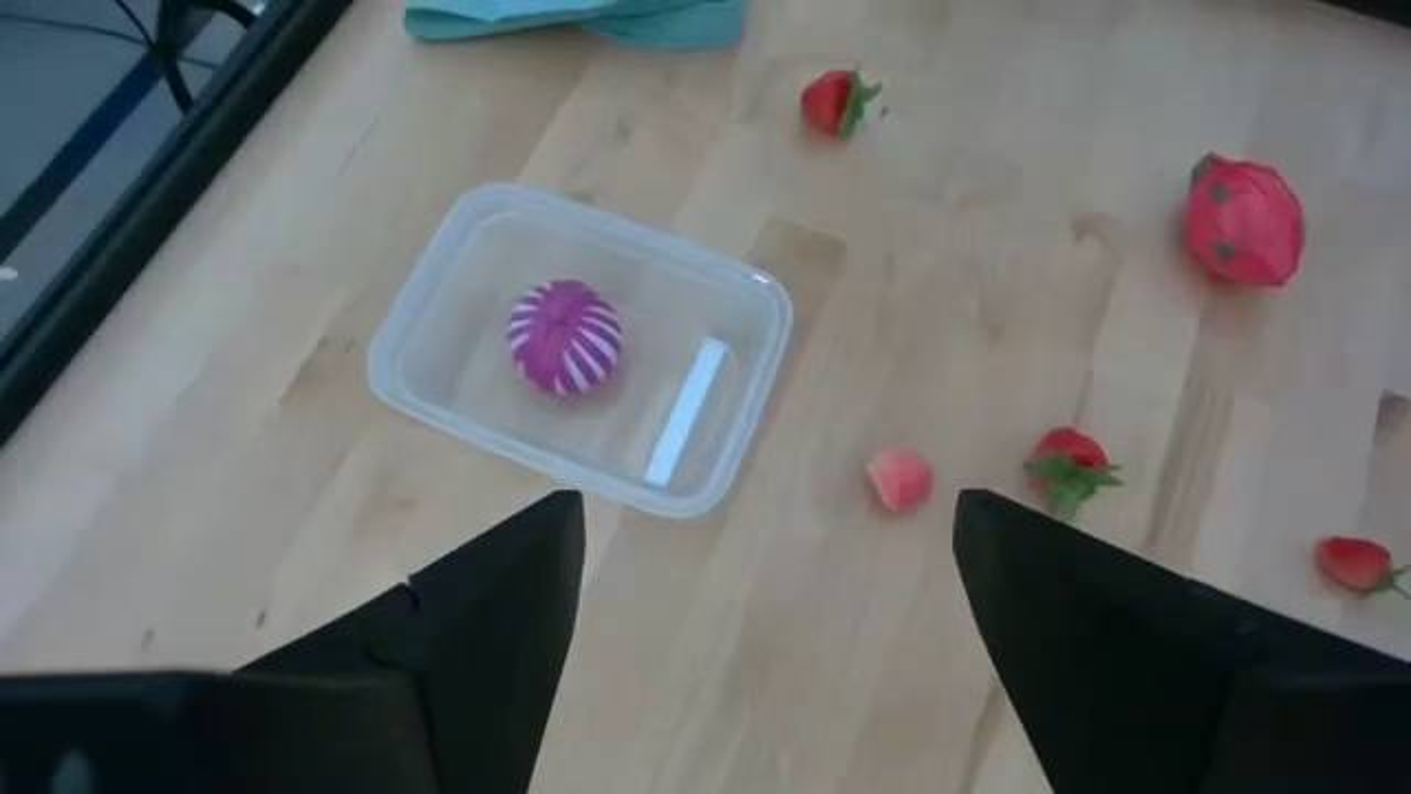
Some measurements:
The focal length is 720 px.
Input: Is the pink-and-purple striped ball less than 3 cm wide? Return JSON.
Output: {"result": false}
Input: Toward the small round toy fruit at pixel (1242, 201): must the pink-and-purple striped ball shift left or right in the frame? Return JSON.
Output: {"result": "right"}
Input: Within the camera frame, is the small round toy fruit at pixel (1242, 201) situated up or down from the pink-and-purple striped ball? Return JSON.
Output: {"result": "up"}
